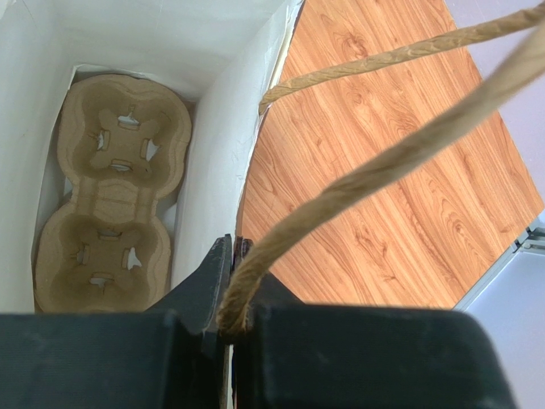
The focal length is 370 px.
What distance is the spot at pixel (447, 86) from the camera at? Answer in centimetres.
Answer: 50.8
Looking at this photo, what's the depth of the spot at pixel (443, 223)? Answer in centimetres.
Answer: 51.8
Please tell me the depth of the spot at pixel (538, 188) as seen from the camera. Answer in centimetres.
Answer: 58.5
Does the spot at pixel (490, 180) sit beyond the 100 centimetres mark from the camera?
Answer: no
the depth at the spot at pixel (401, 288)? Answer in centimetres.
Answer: 49.5
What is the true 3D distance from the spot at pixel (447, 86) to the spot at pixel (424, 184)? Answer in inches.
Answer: 5.3
